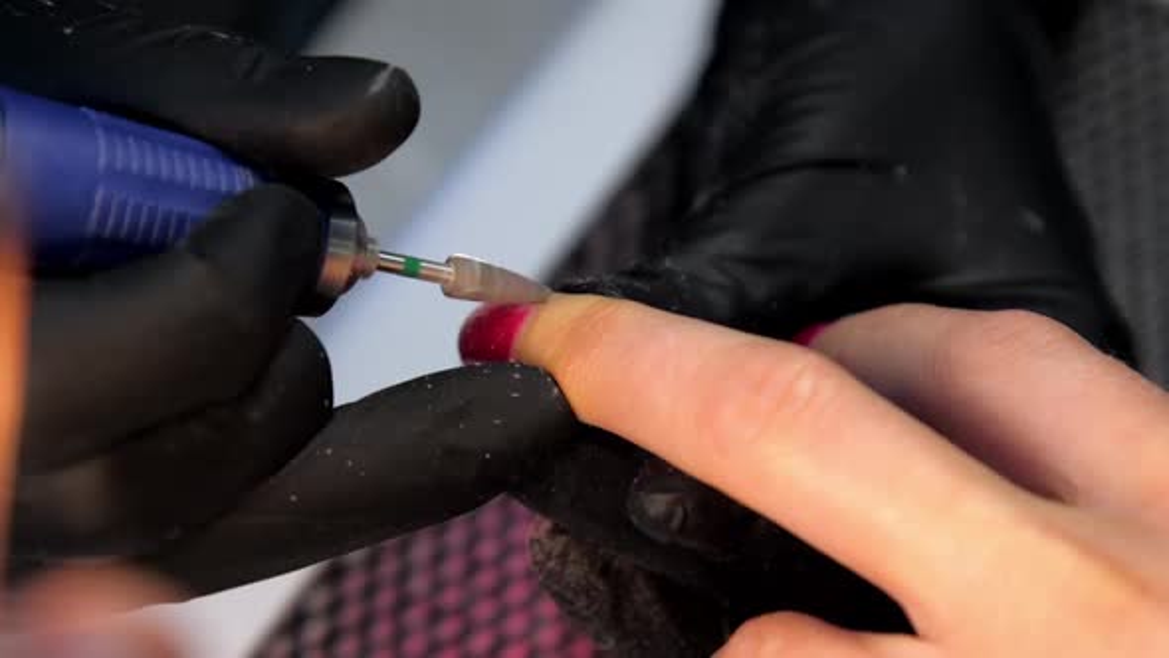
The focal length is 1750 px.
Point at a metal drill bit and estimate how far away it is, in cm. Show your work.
Position in the image: (466, 278)
Endpoints: (379, 260), (549, 294)
Apparent span = √((549 - 379)² + (294 - 260)²) = 173 px
Real span ≈ 2.6 cm
Distance = focal length · real span / apparent span = 1750 · 2.6 / 173 = 26.3 cm
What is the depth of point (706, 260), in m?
0.314
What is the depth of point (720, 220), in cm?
32.9
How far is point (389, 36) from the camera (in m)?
0.328
